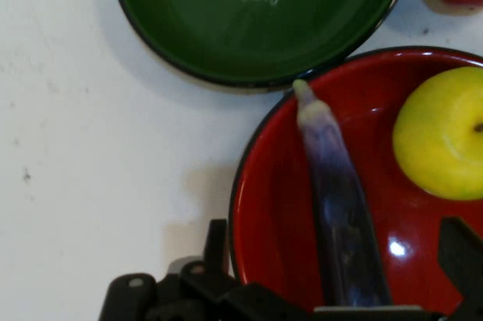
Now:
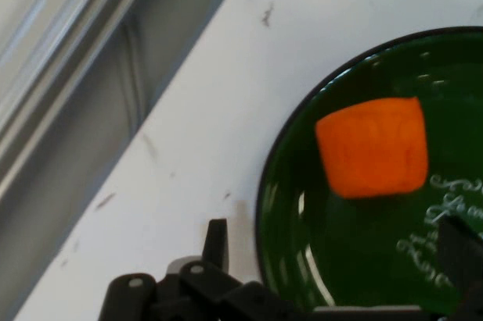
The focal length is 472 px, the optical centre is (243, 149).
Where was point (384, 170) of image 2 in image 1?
out of view
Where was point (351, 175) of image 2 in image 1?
out of view
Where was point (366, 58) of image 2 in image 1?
out of view
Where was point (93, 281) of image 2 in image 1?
out of view
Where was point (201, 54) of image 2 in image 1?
out of view
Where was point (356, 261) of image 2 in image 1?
out of view
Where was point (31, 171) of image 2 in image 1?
out of view
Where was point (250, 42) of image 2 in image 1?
out of view
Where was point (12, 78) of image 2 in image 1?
out of view
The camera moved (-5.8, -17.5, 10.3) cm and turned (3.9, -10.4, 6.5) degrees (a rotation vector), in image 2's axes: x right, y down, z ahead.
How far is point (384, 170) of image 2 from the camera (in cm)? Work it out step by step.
Same point in image 1: out of view, so can't triangulate
Estimated depth ≈ 24.9 cm
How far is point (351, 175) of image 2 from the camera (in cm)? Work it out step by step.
Same point in image 1: out of view, so can't triangulate
Estimated depth ≈ 25.7 cm
